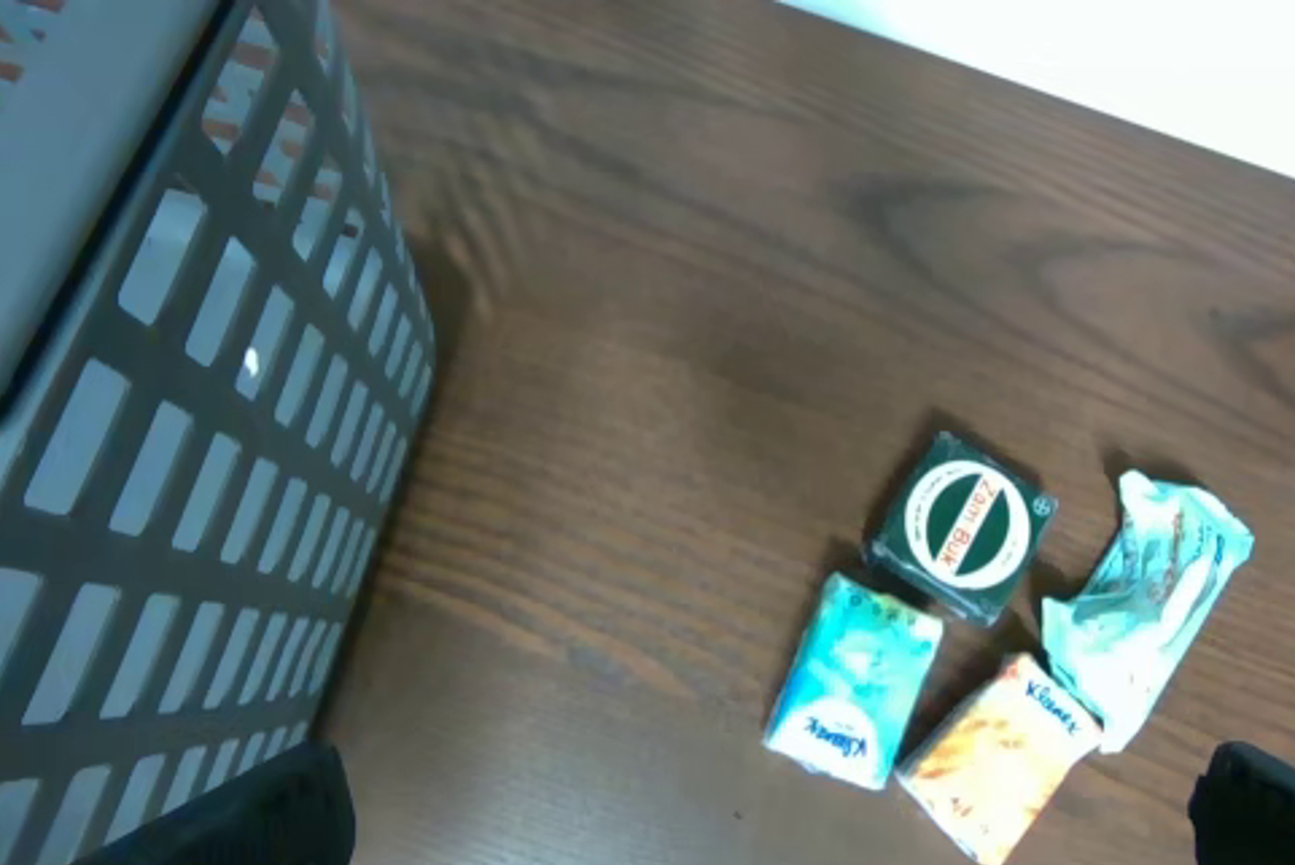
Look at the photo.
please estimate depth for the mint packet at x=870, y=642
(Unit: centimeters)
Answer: 35.8 cm.
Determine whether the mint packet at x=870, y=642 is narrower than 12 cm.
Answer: Yep.
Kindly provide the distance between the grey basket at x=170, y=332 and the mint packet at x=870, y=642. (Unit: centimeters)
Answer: 26.5 cm.
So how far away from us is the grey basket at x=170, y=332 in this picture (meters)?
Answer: 0.162 m.
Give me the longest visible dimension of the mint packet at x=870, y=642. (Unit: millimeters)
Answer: 75 mm.
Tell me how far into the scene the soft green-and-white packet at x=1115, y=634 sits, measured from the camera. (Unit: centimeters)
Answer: 36.2 cm.
